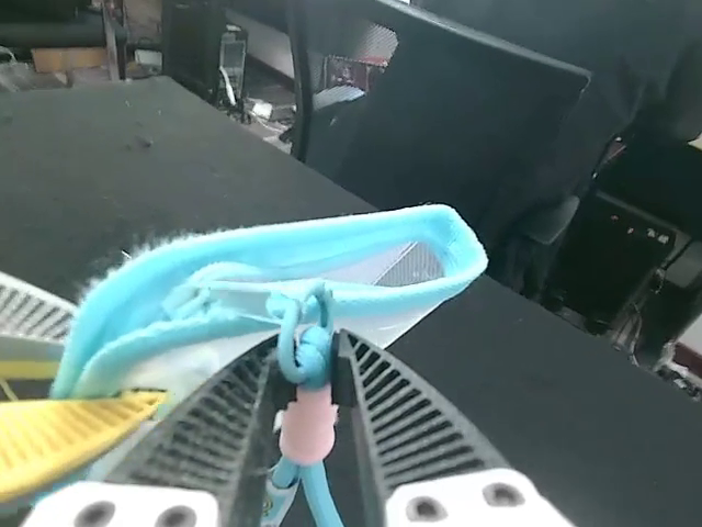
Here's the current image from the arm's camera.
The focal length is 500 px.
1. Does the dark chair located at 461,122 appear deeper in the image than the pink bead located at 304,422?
Yes
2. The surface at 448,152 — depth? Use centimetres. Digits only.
71.8
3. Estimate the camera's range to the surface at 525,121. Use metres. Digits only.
0.630
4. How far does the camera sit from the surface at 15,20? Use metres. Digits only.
1.583
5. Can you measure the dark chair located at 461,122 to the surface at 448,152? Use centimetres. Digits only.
5.0
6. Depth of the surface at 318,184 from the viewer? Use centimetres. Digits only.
54.0
